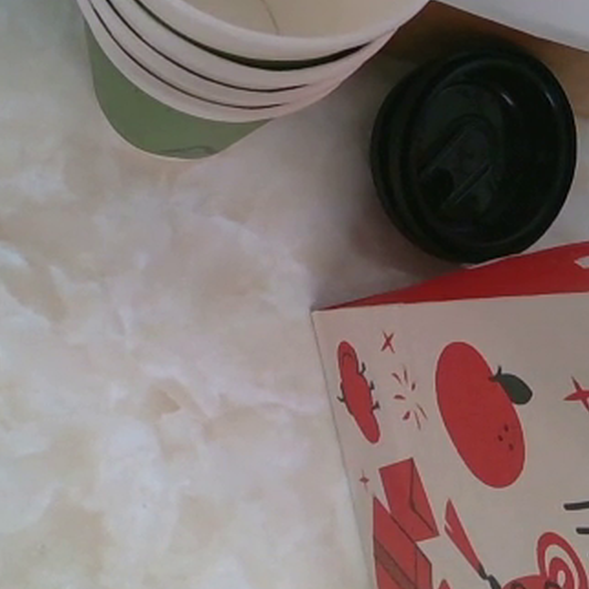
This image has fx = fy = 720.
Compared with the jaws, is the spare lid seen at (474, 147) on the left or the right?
Right for the spare lid seen at (474, 147).
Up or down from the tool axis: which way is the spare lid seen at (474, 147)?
Shift down.
